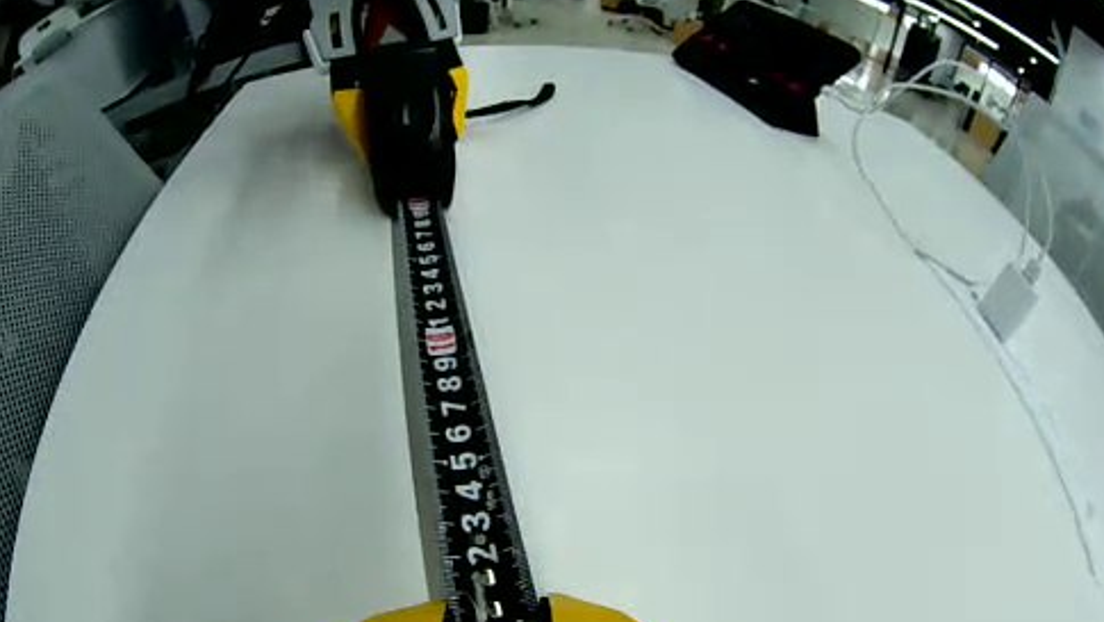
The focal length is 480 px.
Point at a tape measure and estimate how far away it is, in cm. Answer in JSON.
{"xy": [463, 497], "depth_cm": 14.1}
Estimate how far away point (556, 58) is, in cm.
47.5
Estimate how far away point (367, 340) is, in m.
0.192
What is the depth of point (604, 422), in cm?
17.1
